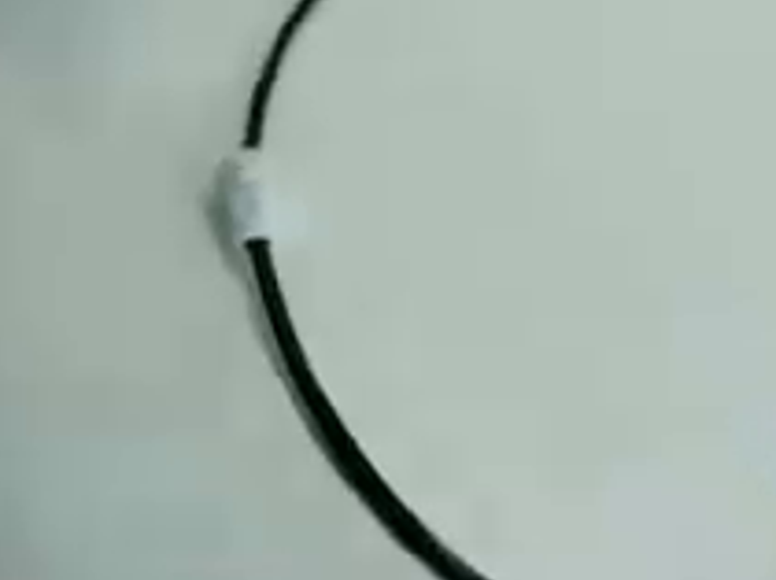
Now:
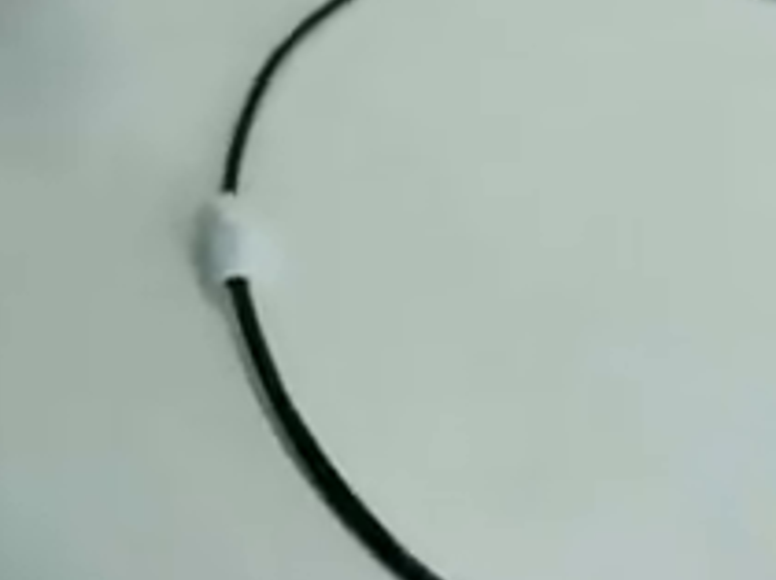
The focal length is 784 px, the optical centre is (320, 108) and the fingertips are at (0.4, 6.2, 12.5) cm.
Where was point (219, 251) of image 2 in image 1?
[239, 210]
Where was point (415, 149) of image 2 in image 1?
[450, 102]
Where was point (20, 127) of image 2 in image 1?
[48, 84]
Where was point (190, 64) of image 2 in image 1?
[216, 17]
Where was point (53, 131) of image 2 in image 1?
[80, 87]
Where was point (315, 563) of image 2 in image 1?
[333, 543]
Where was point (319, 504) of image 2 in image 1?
[339, 481]
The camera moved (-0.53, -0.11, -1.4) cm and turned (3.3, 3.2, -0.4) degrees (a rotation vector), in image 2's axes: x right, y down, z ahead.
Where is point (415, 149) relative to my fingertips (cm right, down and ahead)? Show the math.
In image 1: (450, 102)
Lens distortion: too large to triangulate
Depth by eye ≈ 31.1 cm
Right of the camera = (x − centre x) × depth ÷ focal length = (415 − 320) × 31.1 ÷ 784 = 3.8 cm
Down from the camera = (y − centre y) × depth ÷ focal length = (149 − 108) × 31.1 ÷ 784 = 1.6 cm
Offset = (right, down, depth) − fingertips = (3.8, 1.6, 31.1) − (0.4, 6.2, 12.5) = (3.4, -4.6, 18.6) cm
Would closing now pinch that exact spot? no
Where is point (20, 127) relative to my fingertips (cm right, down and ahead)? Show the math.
In image 1: (48, 84)
Lens distortion: too large to triangulate
Depth by eye ≈ 31.9 cm
Right of the camera ≈ -12.9 cm
Down from the camera ≈ 0.8 cm
Offset = (right, down, depth) − fingertips = (-12.9, 0.8, 31.9) − (0.4, 6.2, 12.5) = (-13.3, -5.4, 19.4) cm
Would closing now pinch that exact spot? no
